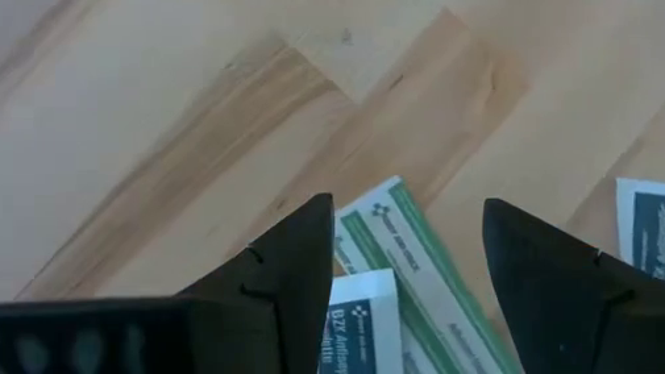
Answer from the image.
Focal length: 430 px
The camera is separated from the square packet seen at x=365, y=328 by 14.7 cm.
To line up with the square packet seen at x=365, y=328, the gripper must shift left.
The separation between the fingertips and the green-striped strip seen at x=403, y=249 measures 4.7 cm.
